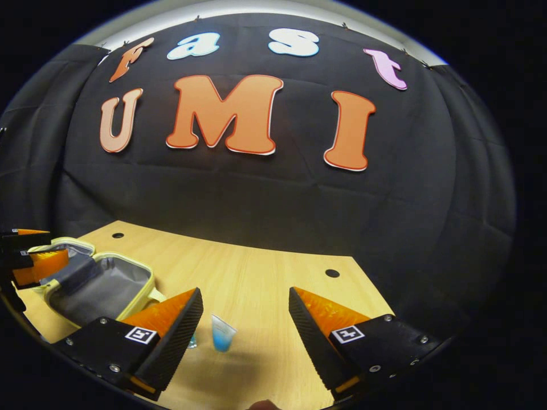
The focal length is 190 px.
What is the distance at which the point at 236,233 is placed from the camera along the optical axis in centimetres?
62.9

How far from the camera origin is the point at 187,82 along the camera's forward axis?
434mm

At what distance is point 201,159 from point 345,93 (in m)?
0.532

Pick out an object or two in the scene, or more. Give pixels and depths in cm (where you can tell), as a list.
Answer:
- bottle [192,342]
- case [99,285]: 25.1 cm
- tube [222,333]: 20.5 cm

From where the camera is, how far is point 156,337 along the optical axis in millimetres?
53

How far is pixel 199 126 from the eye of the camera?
483 millimetres

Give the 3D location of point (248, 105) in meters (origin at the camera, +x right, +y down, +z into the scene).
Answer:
(-0.061, -0.336, 0.467)

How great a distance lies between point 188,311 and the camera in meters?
0.097

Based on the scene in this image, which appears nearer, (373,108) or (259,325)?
(259,325)

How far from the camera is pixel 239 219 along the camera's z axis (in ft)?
1.979

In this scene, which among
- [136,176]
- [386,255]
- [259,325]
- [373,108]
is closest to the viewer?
[259,325]

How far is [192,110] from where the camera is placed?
1.526ft

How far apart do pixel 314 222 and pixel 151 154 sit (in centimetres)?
62.5

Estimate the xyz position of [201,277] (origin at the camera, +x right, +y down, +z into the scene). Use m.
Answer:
(-0.190, 0.228, 0.438)

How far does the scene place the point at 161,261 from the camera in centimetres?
46.0

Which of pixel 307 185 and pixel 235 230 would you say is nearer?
pixel 307 185

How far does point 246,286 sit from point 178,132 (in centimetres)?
56.6

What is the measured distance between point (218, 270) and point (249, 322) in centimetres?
22.1
